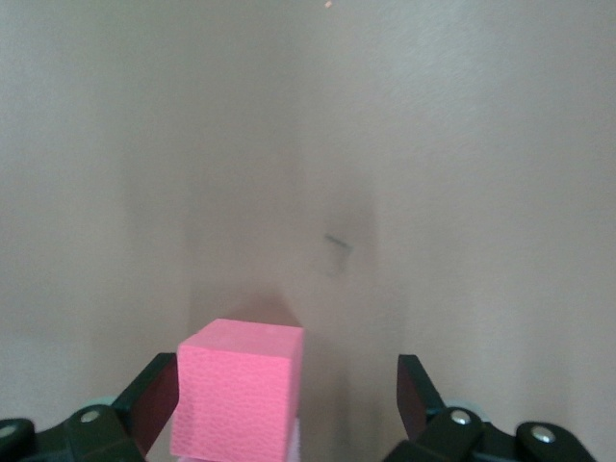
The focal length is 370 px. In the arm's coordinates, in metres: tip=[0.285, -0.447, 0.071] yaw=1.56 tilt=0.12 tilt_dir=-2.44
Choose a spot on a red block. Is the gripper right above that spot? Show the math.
Red block: pixel (241, 385)
Where the gripper would land: (290, 369)
Gap right in the image ≈ -0.023 m
Gap up in the image ≈ -0.006 m
Image right, in the arm's axes = (cos(yaw), sin(yaw)) = (cos(1.56), sin(1.56)) = (0.011, 1.000)
Image up, in the arm's axes = (-sin(yaw), cos(yaw)) = (-1.000, 0.011)
Move = gap right * image right + gap up * image up = -0.023 * (0.011, 1.000) + (-0.006) * (-1.000, 0.011) = (0.006, -0.023) m
Target = tip + move = (0.285, -0.447) + (0.006, -0.023) = (0.291, -0.470) m
Distance to move = sqrt(0.006^2 + (-0.023)^2) = 0.024 m
Lined up (within 0.02 m)? 0.024 >= 0.02, so no
